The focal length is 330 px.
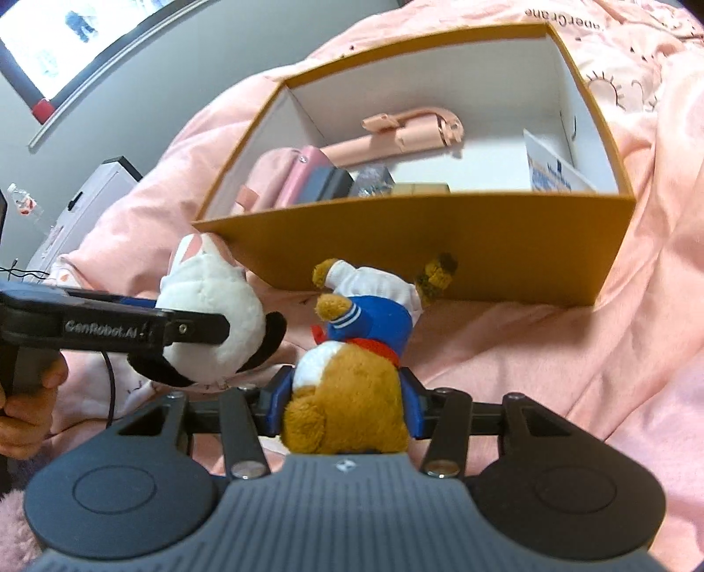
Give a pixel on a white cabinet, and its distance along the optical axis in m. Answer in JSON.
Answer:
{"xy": [88, 198], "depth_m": 0.602}

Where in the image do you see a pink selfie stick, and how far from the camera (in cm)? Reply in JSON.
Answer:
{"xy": [409, 132], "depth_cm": 30.3}

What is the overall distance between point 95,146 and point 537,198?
1450 mm

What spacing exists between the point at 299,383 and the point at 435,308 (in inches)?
6.12

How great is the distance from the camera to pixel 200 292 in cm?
19.0

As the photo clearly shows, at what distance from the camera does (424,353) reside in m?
0.23

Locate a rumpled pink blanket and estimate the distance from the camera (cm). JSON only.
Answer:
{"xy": [616, 330], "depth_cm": 15.4}

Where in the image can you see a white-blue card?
(555, 172)

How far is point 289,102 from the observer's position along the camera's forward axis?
33.8 cm

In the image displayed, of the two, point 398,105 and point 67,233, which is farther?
point 67,233

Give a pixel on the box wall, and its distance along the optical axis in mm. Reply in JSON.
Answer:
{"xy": [396, 251], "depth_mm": 199}

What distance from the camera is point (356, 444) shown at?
0.10 metres

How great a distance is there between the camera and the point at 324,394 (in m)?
0.11

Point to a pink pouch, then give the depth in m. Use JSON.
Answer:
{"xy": [299, 176], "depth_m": 0.270}

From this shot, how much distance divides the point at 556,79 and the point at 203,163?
378 mm

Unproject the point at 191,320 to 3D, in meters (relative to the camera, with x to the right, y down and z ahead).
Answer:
(-0.088, 0.013, 0.172)

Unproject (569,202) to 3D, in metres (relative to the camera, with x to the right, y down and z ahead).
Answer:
(0.095, -0.041, 0.115)

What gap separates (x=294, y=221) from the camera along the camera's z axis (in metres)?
0.20

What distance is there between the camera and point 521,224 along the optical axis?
0.14 metres

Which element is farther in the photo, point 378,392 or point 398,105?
point 398,105

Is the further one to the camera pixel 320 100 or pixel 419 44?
pixel 320 100

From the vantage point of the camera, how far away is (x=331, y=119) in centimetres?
36.2

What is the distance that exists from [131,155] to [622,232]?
1.48m
